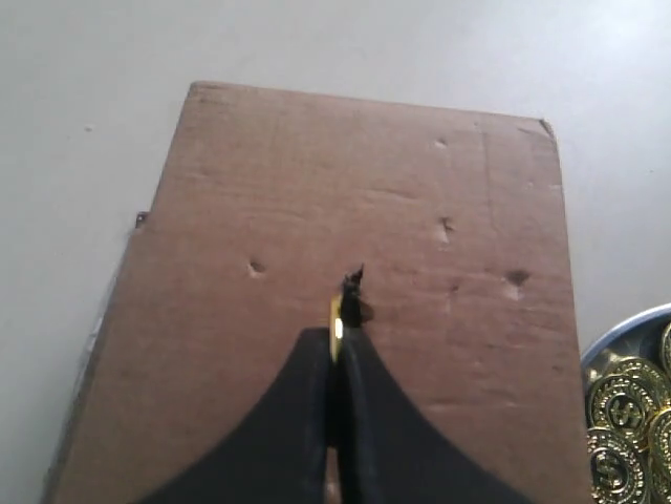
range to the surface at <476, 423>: 138 mm
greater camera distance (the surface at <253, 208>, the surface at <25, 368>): the surface at <25, 368>
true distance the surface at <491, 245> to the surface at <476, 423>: 54 mm
